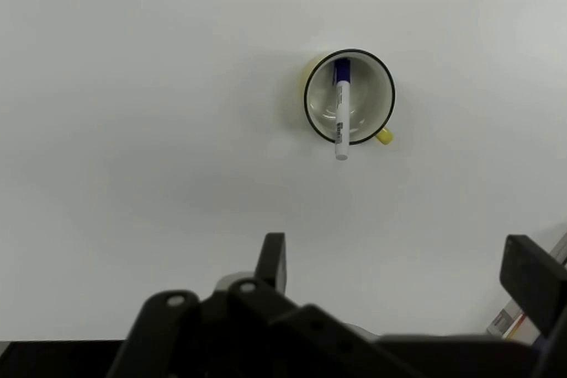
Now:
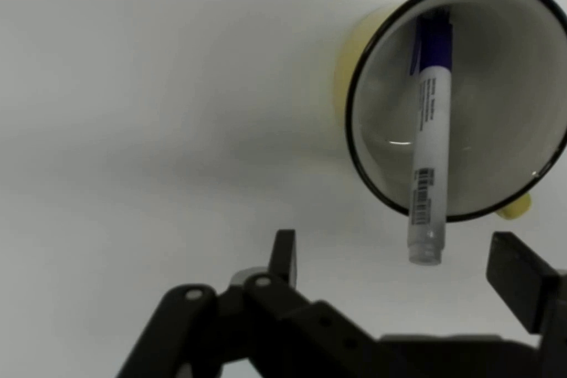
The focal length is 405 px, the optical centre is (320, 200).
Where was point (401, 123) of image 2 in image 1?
[335, 108]
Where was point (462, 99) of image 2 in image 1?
[362, 93]
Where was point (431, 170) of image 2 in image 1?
[341, 122]
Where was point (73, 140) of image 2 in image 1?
[178, 134]
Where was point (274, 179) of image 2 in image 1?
[277, 143]
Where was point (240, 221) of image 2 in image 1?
[262, 168]
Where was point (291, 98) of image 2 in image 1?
[280, 102]
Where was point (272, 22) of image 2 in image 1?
[268, 68]
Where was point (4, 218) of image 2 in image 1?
[144, 178]
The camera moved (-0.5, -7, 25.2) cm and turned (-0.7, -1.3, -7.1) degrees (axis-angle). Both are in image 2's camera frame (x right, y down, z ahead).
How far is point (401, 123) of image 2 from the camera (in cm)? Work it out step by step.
Same point in image 1: (335, 108)
Lens distortion: small
Without the rotation = (335, 108) rotated by (0.7, 1.3, 7.1) degrees = (356, 106)
Disparity in x = 356 - 401 = -45 px
Pixels from centre = 356 - 320 = 36 px
Depth = (focal length · move right - pixels from centre · move ahead) / disparity = (405 · (-0.5) - 36 · 25.2) / (-45) = (-202.5 - 907.2) / (-45) = -1109.7 / (-45) = 24.7 cm
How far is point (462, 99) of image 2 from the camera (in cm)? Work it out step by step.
Same point in image 1: (362, 93)
Lens distortion: small
Without the rotation = (362, 93) rotated by (0.7, 1.3, 7.1) degrees = (385, 94)
Disparity in x = 385 - 462 = -77 px
Pixels from centre = 385 - 320 = 65 px
Depth = (focal length · move right - pixels from centre · move ahead) / disparity = (405 · (-0.5) - 65 · 25.2) / (-77) = (-202.5 - 1638) / (-77) = -1840.5 / (-77) = 23.9 cm
